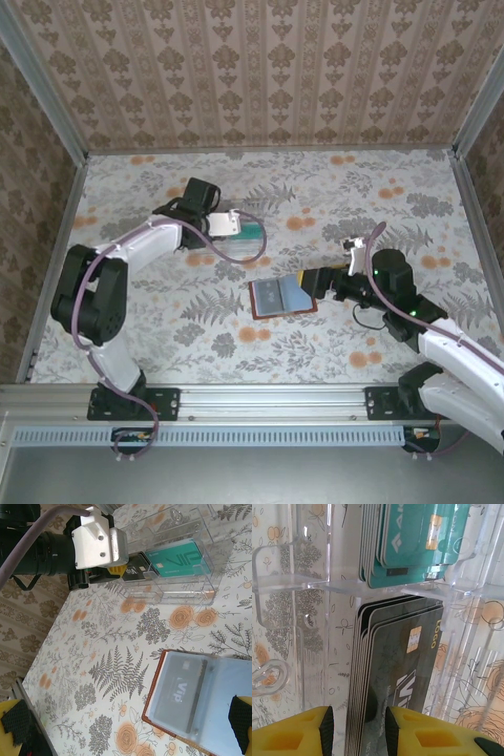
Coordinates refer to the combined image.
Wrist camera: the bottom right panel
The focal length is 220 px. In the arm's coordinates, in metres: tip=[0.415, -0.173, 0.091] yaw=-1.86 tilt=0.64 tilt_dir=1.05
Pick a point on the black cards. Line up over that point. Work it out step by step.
Black cards: at (398, 670)
Where the gripper would land: (358, 716)
Gap right in the image ≈ 0.011 m
Gap up in the image ≈ 0.019 m
Image right, in the arm's axes = (cos(yaw), sin(yaw)) = (cos(-1.86), sin(-1.86)) = (-0.285, -0.958)
Image up, in the arm's axes = (-sin(yaw), cos(yaw)) = (0.958, -0.285)
Move = gap right * image right + gap up * image up = 0.011 * (-0.285, -0.958) + 0.019 * (0.958, -0.285) = (0.015, -0.016) m
New position = tip + move = (0.415, -0.173) + (0.015, -0.016) = (0.430, -0.189) m
Distance to move = sqrt(0.015^2 + (-0.016)^2) = 0.022 m
Lined up already (within 0.02 m)? 0.022 >= 0.02, so no
